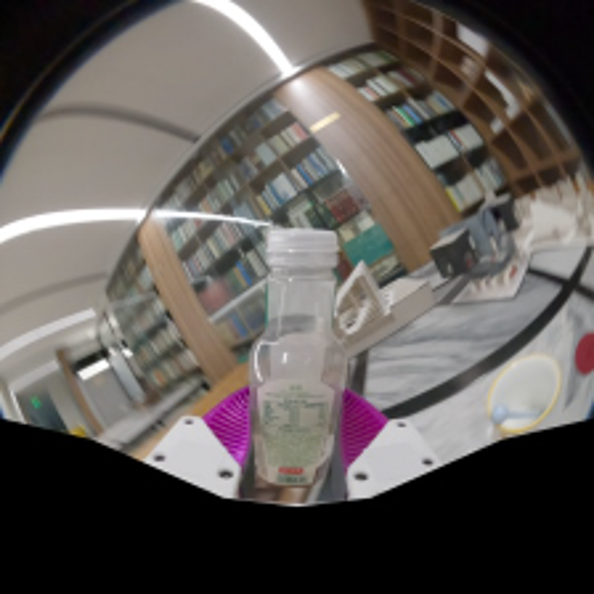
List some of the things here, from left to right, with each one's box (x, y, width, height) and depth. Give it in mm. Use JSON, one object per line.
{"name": "wooden bookshelf", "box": [106, 239, 98, 159], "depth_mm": 3470}
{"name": "wooden bookshelf", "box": [154, 95, 223, 263], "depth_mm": 2206}
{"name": "book", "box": [255, 143, 21, 24], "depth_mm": 2160}
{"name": "white plastic stand", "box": [337, 263, 98, 95], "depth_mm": 729}

